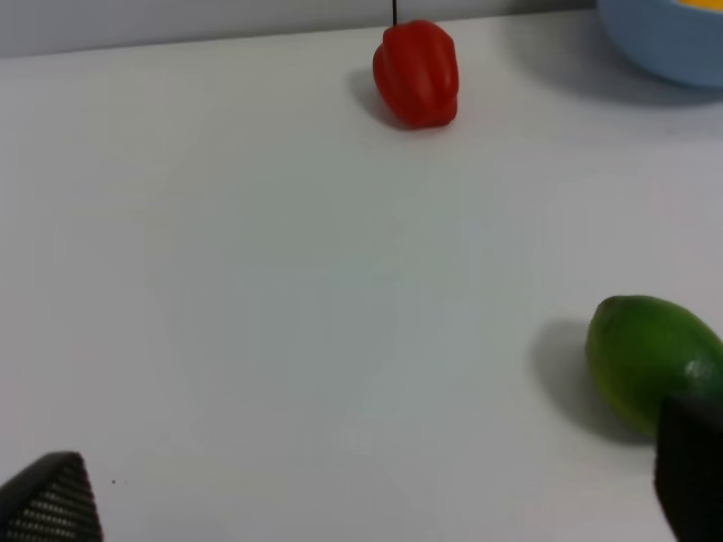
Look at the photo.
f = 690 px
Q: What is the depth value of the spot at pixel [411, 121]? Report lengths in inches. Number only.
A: 21.2
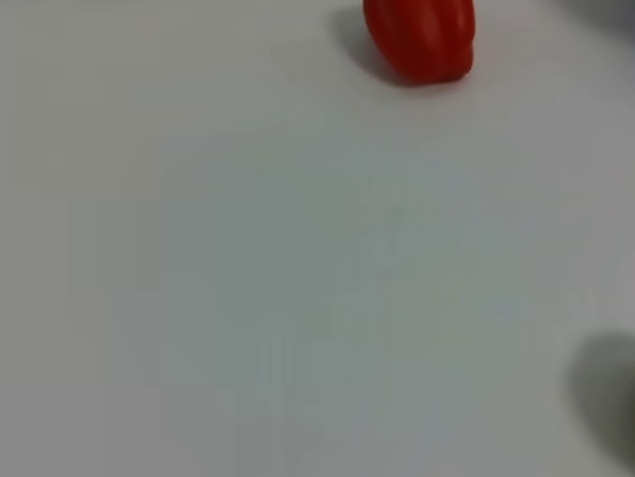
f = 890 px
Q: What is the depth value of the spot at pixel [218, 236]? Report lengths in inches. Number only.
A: 18.8
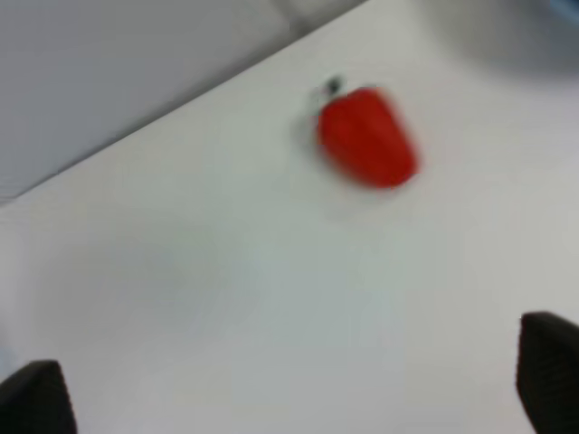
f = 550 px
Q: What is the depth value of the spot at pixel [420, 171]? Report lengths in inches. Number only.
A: 16.0
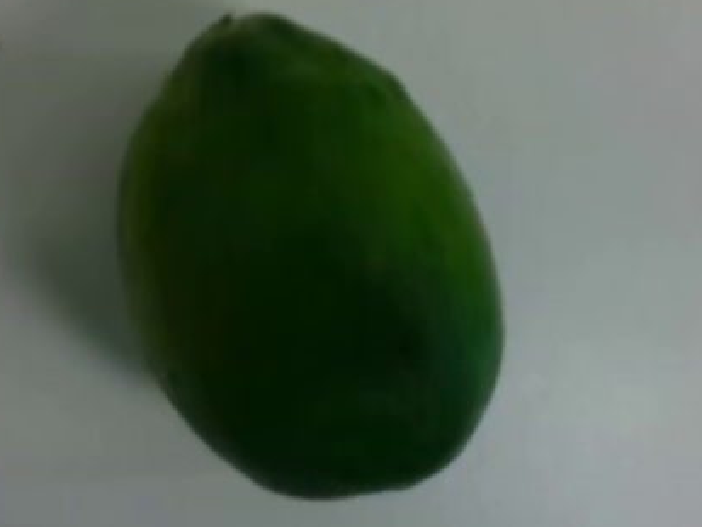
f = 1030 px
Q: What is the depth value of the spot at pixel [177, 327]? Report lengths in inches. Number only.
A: 5.6
